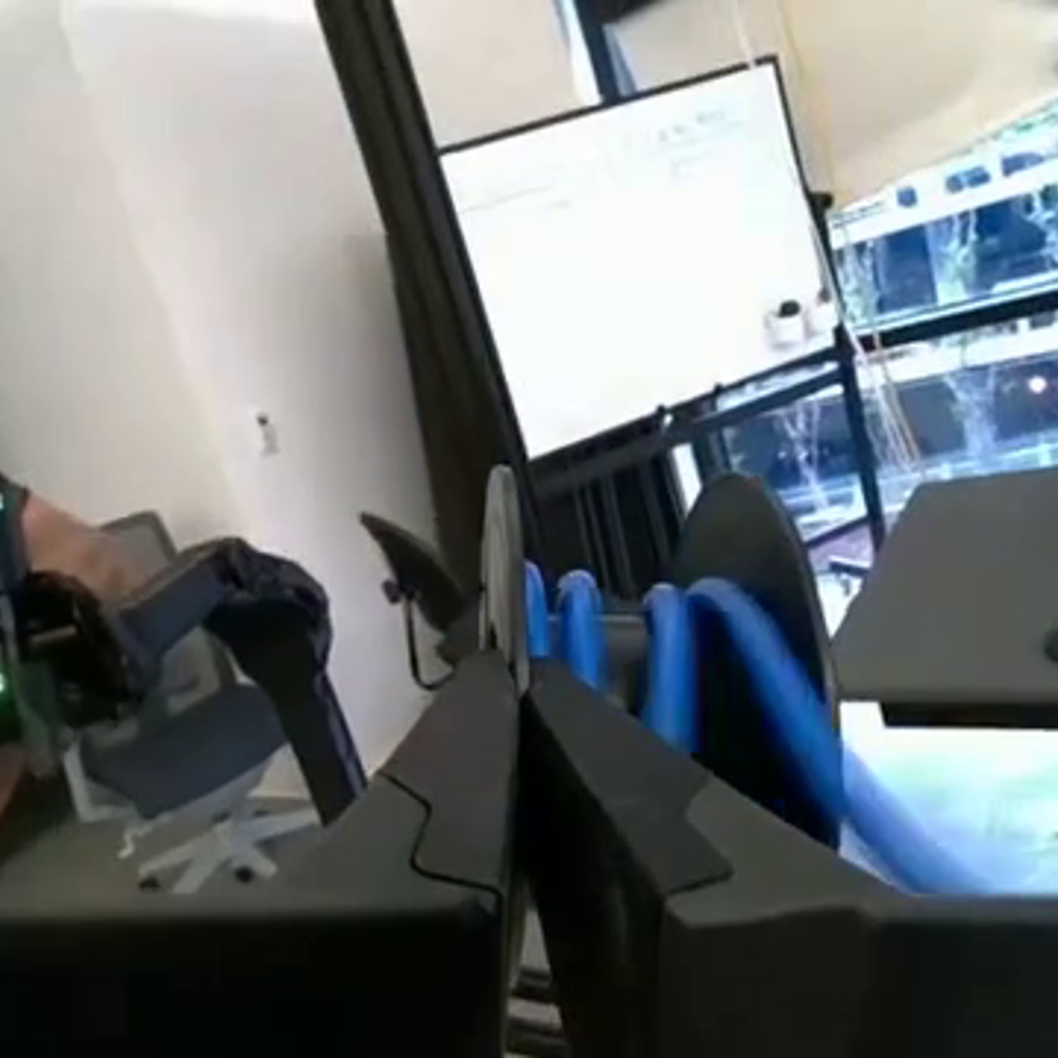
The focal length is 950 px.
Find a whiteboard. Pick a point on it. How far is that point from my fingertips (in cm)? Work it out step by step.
Where the fingertips would meet: pixel (517, 694), depth ≈ 10.9 cm
Whiteboard: pixel (633, 216), depth ≈ 287.6 cm
Forward = object depth - fingertip depth = 287.6 - 10.9 = 276.7 cm
Right of the fingertips ≈ 62.2 cm
Down from the fingertips ≈ -97.9 cm
Distance = √(forward² + right² + down²) = √(276.7² + 62.2² + (-97.9)²) = 300.0 cm
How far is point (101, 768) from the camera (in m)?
2.497
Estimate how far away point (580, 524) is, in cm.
296.0
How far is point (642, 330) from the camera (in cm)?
292.9
